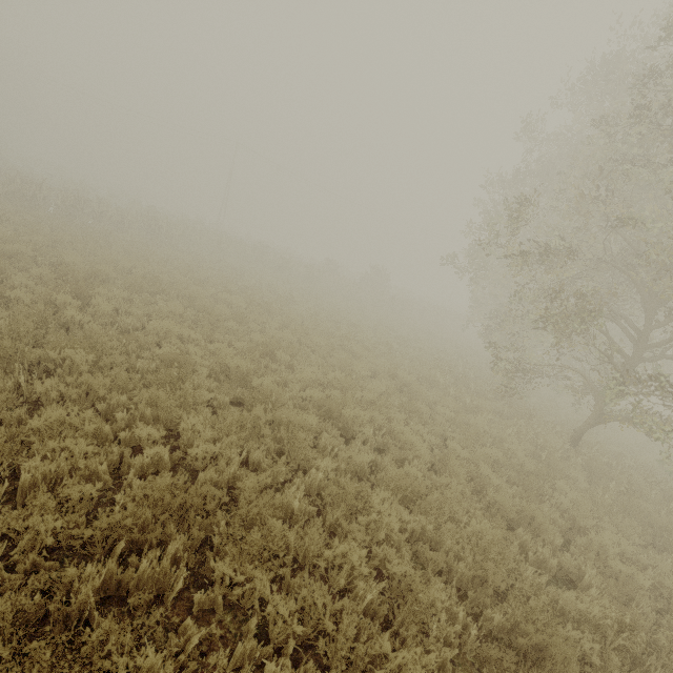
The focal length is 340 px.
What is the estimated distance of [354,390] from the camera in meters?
9.10

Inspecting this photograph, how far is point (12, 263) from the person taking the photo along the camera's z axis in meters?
9.88

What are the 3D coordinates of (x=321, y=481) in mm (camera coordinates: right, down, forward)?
(-247, 2345, 5457)

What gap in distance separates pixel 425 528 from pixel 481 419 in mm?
5338

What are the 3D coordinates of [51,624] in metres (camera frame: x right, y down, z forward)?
(-2.33, 2.35, 2.75)

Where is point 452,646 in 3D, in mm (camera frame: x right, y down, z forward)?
(1312, 3496, 3799)

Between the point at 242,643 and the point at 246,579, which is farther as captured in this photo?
the point at 246,579

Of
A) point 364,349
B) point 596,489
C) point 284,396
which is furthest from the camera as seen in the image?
point 364,349

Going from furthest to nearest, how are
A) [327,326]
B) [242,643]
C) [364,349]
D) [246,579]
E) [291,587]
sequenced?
[327,326] → [364,349] → [291,587] → [246,579] → [242,643]

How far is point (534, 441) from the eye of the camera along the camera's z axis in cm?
1012

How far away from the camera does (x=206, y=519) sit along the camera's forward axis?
4.01m

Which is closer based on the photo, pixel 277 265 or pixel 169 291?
pixel 169 291

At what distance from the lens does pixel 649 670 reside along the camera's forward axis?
425 centimetres

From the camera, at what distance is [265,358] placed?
8922 millimetres

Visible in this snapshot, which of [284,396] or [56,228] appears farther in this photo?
[56,228]

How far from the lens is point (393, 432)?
7.86 metres

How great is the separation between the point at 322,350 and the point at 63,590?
8.76m

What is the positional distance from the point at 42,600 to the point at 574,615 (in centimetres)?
620

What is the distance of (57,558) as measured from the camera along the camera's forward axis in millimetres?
3385

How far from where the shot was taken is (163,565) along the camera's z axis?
331 centimetres

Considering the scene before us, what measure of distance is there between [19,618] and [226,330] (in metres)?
8.02

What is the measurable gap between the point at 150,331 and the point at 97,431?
4.17 meters

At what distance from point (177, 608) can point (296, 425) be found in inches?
128
